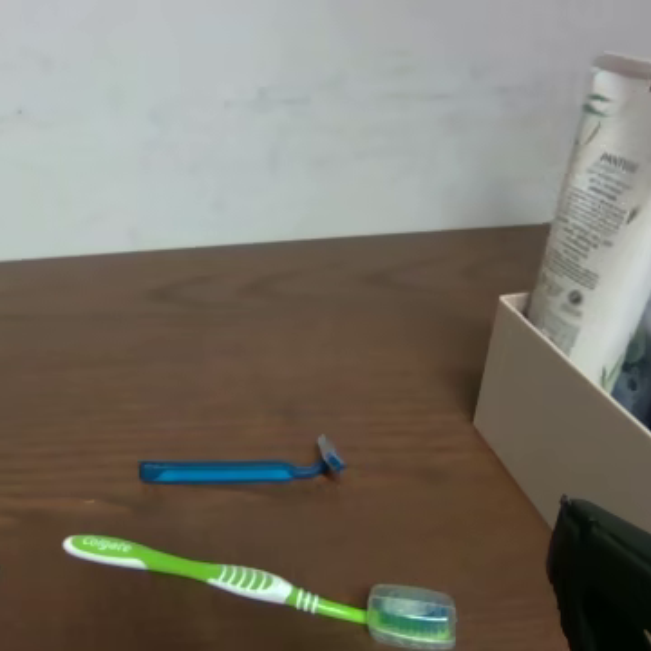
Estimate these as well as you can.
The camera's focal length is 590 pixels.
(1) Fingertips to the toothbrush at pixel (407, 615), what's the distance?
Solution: 18.7 centimetres
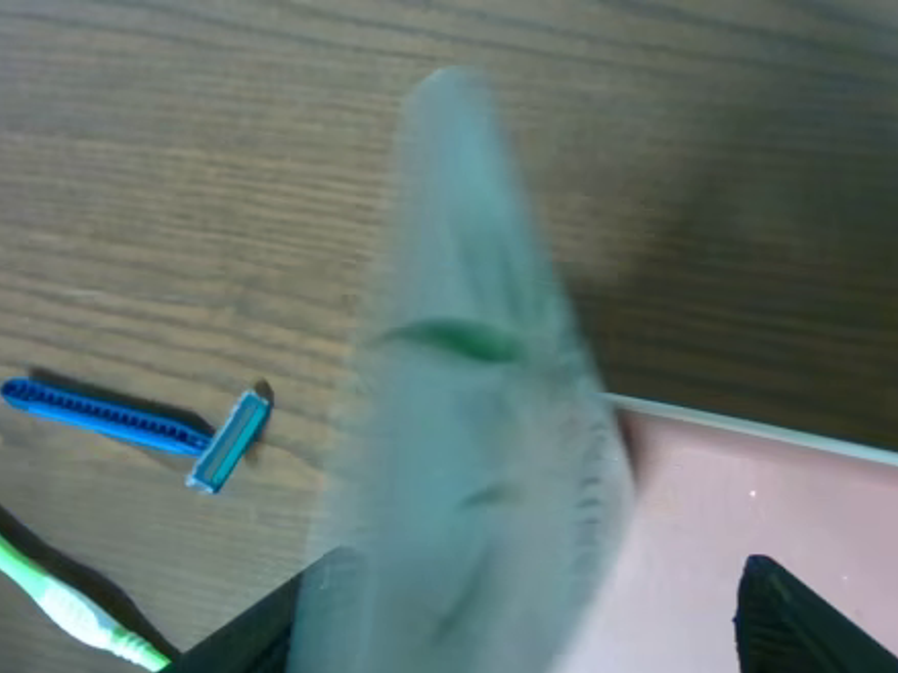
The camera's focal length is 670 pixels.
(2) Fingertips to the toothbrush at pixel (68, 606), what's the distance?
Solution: 25.2 centimetres
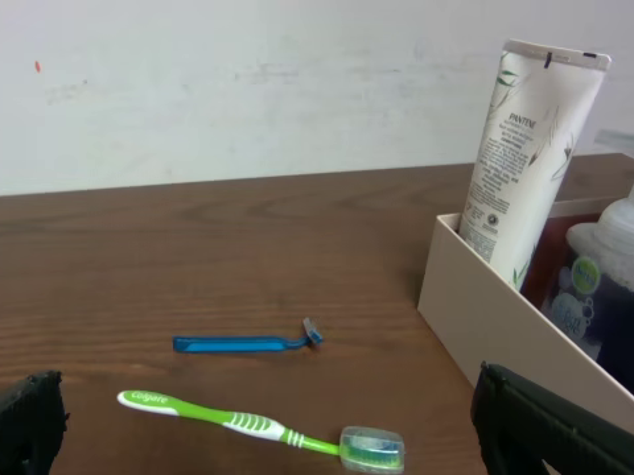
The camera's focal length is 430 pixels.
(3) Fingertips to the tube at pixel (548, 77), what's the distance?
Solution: 24.7 centimetres
